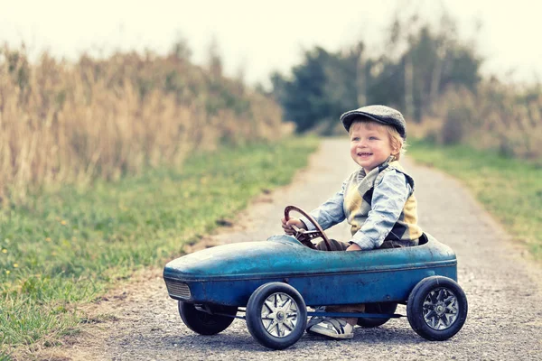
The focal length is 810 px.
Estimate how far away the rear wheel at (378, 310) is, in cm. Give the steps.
Endpoints: (357, 324), (397, 303)
Physical size ≈ 26.7 cm
Size in the image = sqrt((397 - 357)^2 + (324 - 303)^2) = 45 px
Distance = focal length * physical size / size in the image = 810 * 26.7 / 45 = 480.6 cm
